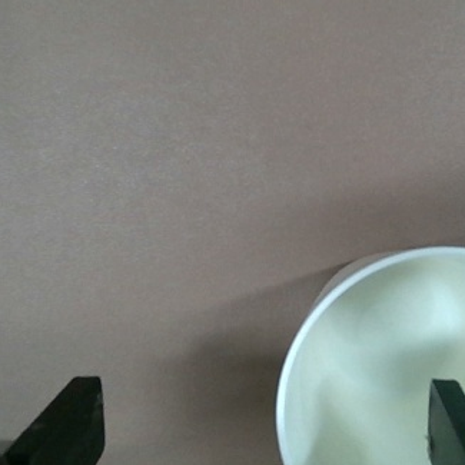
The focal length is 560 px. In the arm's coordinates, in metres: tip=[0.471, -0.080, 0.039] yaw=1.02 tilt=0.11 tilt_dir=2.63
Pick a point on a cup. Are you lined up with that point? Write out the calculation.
Cup: pixel (405, 319)
Going straight down, the gripper lands at: (274, 367)
Gap right in the picture ≈ 0.049 m
Gap up in the picture ≈ 0.018 m
Picture right, in the arm's axes = (cos(yaw), sin(yaw)) = (cos(1.02), sin(1.02)) = (0.523, 0.852)
Picture up, in the arm's axes = (-sin(yaw), cos(yaw)) = (-0.852, 0.523)
Move = gap right × picture right + gap up × picture up = 0.049 × (0.523, 0.852) + 0.018 × (-0.852, 0.523) = (0.010, 0.051) m
New position = tip + move = (0.471, -0.080) + (0.010, 0.051) = (0.481, -0.029) m
Distance to move = √(0.010² + 0.051²) = 0.052 m
Lined up (within 0.02 m)? 0.052 ≥ 0.02, so no
